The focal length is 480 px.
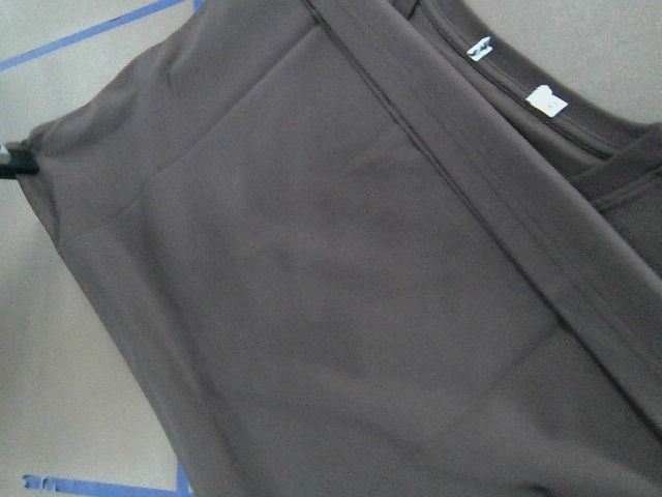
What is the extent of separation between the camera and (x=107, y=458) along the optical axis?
35.1cm

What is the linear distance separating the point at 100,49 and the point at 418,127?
31.7 centimetres

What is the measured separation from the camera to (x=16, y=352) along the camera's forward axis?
407 millimetres

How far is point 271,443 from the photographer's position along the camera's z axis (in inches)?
11.55

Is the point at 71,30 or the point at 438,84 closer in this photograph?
the point at 438,84

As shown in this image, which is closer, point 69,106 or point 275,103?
point 275,103

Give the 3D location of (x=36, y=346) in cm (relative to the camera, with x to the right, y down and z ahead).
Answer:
(-24.7, 8.3, 39.9)

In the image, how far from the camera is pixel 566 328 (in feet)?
0.833

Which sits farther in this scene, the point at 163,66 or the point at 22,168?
the point at 22,168

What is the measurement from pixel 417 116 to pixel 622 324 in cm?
16.3

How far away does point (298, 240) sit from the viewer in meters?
0.316

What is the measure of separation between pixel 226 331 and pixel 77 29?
341 mm

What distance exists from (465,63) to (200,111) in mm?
194

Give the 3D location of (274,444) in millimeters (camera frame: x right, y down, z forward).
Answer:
(-35, 121, 292)

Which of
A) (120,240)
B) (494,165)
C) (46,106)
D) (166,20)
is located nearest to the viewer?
(494,165)

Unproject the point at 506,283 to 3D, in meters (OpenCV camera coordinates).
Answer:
(0.098, 0.020, 0.268)

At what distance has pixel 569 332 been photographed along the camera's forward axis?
252 millimetres

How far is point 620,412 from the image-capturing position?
23.6 centimetres

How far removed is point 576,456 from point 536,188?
0.458ft

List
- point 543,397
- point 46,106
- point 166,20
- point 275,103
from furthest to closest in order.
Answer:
point 46,106
point 166,20
point 275,103
point 543,397

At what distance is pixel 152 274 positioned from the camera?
35.4cm

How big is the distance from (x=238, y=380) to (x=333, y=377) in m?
0.066

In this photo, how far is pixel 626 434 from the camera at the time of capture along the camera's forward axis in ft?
0.765
